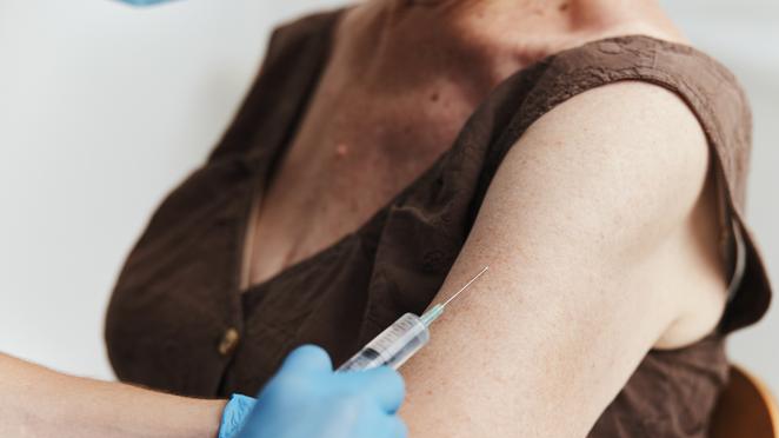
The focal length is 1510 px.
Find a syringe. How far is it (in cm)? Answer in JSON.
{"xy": [400, 338], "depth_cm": 81.9}
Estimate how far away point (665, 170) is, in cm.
87.7
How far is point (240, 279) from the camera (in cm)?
106.5
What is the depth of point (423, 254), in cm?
94.7
